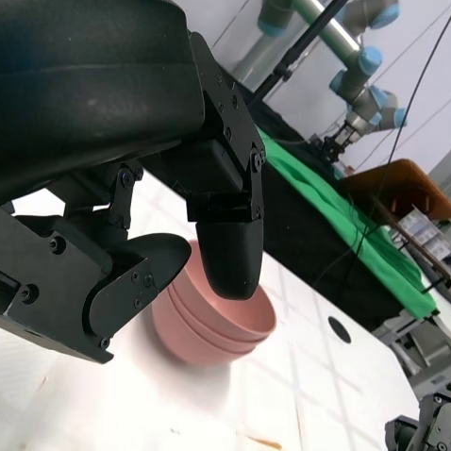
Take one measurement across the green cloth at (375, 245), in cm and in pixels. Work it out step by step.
Physical span ≈ 61.7 cm
Endpoints: (284, 149), (435, 309)
Span in the image = √((435 − 284)² + (309 − 149)²) = 220 px
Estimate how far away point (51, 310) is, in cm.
9.1
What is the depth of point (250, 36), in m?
1.723
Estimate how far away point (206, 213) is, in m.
0.147
